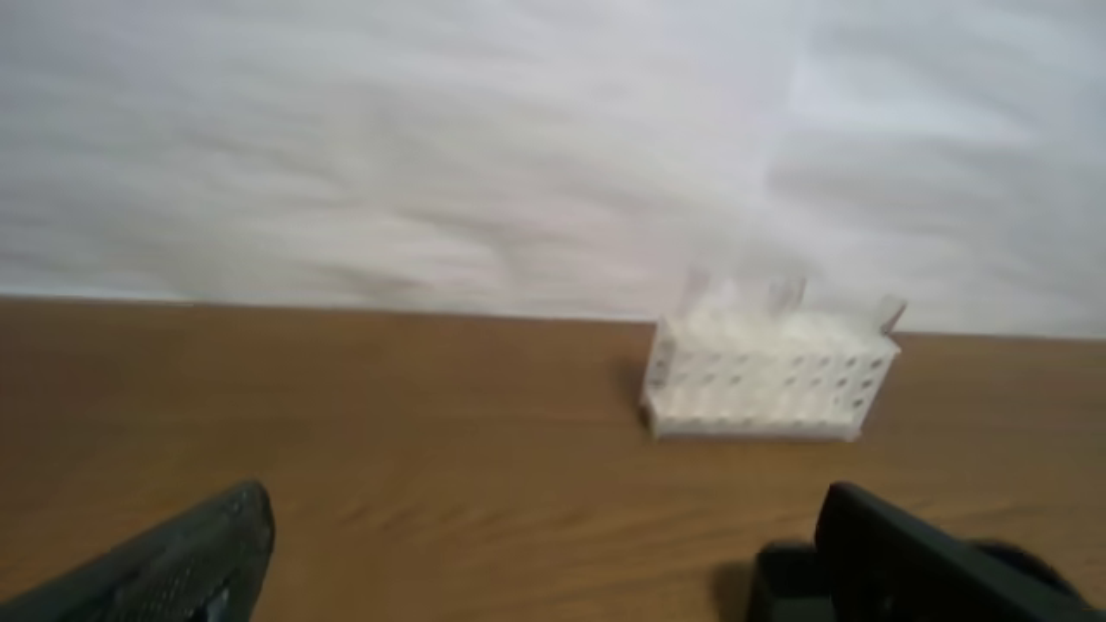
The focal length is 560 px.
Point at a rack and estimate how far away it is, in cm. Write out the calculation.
Position in the image: (768, 374)
Edge pixels: (649, 353), (889, 366)
Apparent size = √((889 − 649)² + (366 − 353)²) = 240 px
Actual size ≈ 19.3 cm
Distance = focal length × actual size / apparent size = 560 × 19.3 / 240 = 45.0 cm
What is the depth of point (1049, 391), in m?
0.58
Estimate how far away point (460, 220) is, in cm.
55.7
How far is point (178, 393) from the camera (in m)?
0.45
